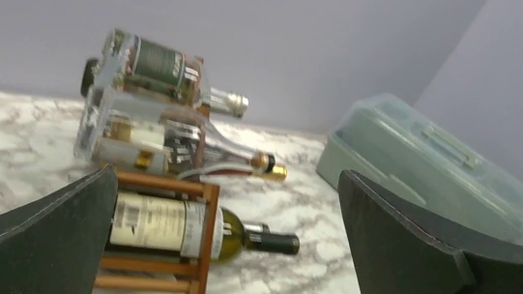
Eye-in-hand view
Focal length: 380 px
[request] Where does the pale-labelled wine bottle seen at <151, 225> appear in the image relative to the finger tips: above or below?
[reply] Below
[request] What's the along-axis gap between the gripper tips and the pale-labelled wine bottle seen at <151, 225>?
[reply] 10.7 cm
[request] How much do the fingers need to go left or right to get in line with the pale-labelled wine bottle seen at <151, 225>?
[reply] Left by 9.6 cm
